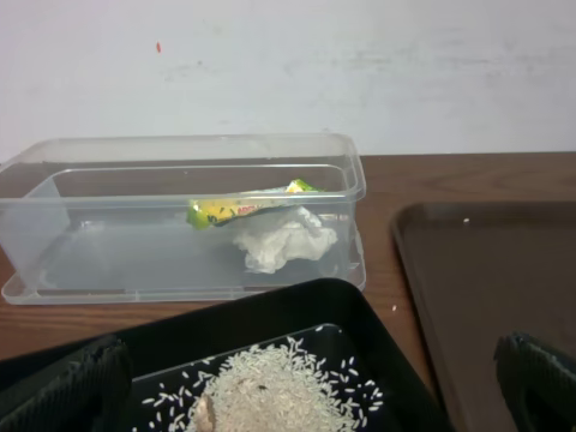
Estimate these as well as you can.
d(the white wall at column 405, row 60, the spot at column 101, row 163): 40.6 cm
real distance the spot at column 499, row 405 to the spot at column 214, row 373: 19.4 cm
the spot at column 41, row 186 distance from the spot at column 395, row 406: 37.7 cm
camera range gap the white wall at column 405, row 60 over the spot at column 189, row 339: 24.3 cm
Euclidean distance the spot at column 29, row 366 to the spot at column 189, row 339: 9.7 cm
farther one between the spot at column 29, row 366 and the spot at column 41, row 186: The spot at column 41, row 186
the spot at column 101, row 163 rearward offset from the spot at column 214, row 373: 15.7 cm
